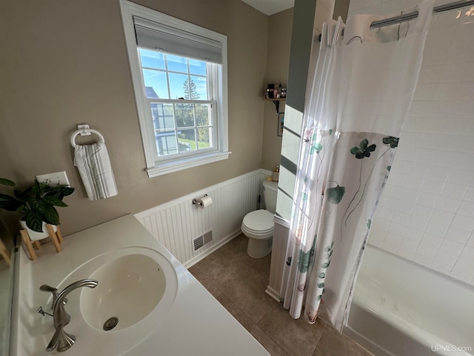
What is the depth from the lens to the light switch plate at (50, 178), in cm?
106.3
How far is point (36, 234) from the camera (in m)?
0.964
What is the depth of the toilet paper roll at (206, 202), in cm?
181.1
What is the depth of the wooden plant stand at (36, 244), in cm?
99.4
